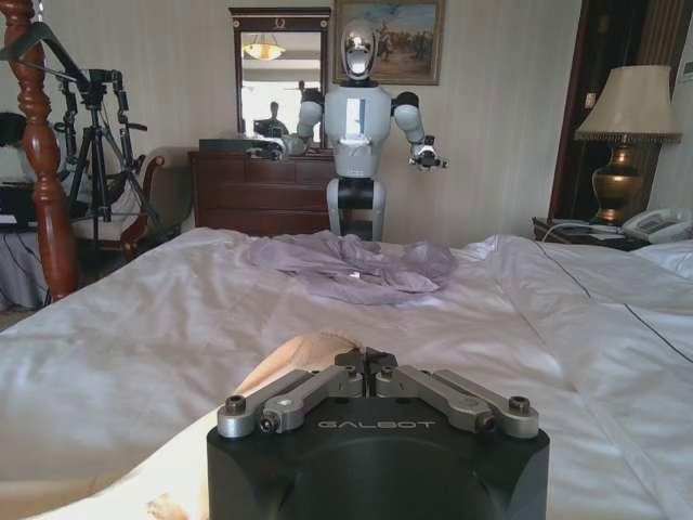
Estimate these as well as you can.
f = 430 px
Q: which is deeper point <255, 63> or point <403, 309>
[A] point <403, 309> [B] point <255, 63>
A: B
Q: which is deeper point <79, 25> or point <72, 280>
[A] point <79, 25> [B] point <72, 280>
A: A
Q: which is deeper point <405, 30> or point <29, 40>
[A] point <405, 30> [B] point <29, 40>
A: A
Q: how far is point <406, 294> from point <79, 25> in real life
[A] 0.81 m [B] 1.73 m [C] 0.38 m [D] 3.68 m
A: D
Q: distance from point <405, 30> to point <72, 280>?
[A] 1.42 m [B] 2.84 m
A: B
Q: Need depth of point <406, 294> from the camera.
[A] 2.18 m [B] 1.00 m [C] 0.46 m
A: B
